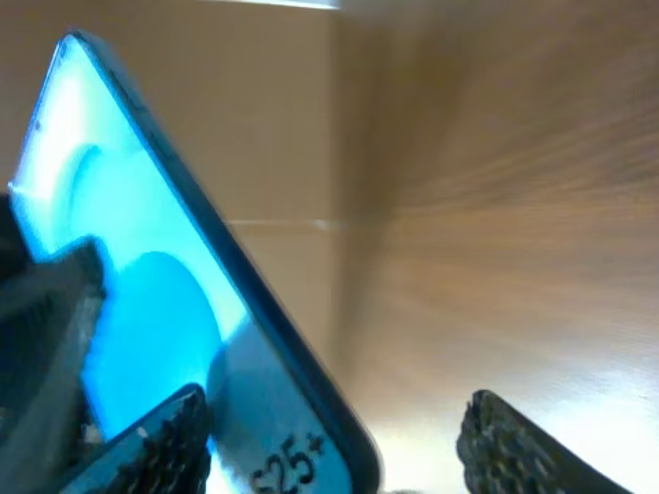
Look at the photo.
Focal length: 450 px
Work out how far the spot at pixel (205, 118) is from the camera's viewpoint. -> 80.6 cm
Find the distance between the spot at pixel (21, 369) and the camera. -> 14.1 cm
the depth at the spot at pixel (172, 118)? -> 79.6 cm
Camera-to-spot at pixel (304, 320) range? -> 85.1 cm
Find the depth of the spot at pixel (306, 41). -> 84.0 cm
Which is closer to where the photo was taken from, the spot at pixel (569, 260) or the spot at pixel (135, 194)? -> the spot at pixel (135, 194)
